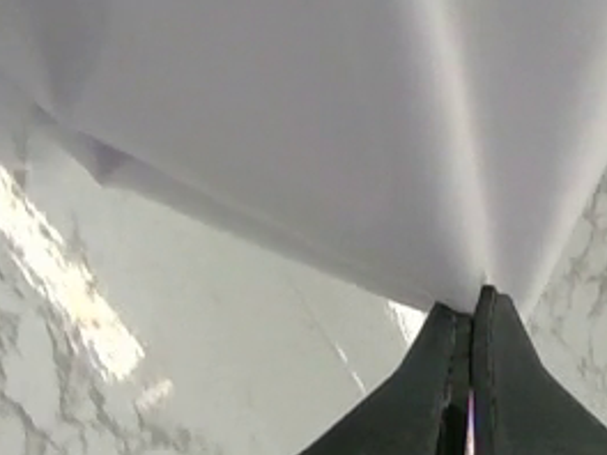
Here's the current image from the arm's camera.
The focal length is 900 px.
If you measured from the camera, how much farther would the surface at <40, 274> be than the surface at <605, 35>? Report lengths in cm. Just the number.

8.5

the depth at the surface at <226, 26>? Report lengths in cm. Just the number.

19.0

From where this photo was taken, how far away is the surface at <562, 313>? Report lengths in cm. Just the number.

42.3

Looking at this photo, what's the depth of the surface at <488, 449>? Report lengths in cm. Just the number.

8.2

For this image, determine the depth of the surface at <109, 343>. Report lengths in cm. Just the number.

27.5

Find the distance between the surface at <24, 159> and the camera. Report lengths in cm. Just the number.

25.1

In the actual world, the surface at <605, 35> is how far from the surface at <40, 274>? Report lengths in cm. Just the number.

16.3

